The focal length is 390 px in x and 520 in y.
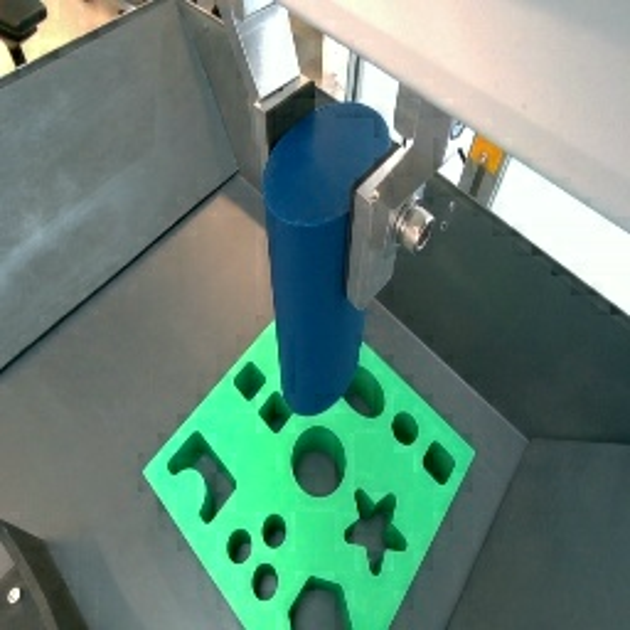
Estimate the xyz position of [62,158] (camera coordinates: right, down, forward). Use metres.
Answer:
(-0.305, -0.146, 0.474)

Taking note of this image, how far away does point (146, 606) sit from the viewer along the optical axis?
14.05 inches

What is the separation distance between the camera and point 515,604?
33.1 cm

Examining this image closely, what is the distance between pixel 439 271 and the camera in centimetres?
44.2

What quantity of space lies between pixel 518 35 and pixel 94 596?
44.6cm

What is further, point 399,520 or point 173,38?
point 173,38

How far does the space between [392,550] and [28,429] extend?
1.329 ft

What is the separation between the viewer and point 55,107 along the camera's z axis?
0.464 metres

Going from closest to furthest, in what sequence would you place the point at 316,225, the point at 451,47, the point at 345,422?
the point at 451,47, the point at 316,225, the point at 345,422

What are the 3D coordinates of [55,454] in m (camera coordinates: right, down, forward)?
(-0.275, 0.114, 0.414)

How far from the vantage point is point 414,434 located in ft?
1.300

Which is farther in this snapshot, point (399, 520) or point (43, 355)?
point (43, 355)

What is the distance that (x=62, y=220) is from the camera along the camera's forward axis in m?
0.479

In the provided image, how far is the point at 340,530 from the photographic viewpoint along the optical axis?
34.3 cm

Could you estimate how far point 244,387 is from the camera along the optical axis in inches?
16.93

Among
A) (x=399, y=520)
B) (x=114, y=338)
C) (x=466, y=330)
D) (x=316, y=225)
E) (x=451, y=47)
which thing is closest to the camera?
(x=451, y=47)

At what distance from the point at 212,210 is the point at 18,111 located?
243mm

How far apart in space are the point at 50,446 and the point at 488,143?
0.534 metres

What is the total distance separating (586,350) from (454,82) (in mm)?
377

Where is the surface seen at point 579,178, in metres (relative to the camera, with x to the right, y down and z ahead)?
(0.046, -0.017, 0.064)

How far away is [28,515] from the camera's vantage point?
0.388 meters

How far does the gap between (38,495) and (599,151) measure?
1.626 ft

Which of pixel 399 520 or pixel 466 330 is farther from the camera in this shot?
pixel 466 330
